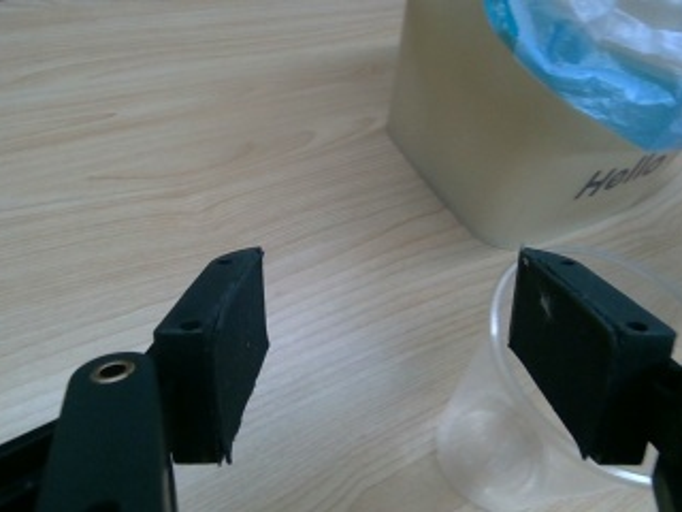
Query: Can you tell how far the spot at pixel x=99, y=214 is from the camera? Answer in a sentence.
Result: It's about 25.3 cm away.
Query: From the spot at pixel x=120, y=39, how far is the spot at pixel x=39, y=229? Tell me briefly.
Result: About 19.8 cm, straight-line.
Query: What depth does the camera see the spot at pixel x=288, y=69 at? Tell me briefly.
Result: 36.5 cm.
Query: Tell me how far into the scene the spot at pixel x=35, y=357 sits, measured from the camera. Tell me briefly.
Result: 20.0 cm, roughly.
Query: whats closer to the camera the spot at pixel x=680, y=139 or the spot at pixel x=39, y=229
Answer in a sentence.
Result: The spot at pixel x=680, y=139 is the nearer one.
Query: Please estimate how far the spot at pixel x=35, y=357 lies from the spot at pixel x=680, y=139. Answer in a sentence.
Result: My estimate is 28.7 cm.
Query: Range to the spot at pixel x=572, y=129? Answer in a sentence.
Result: The camera is 20.7 cm from the spot at pixel x=572, y=129.
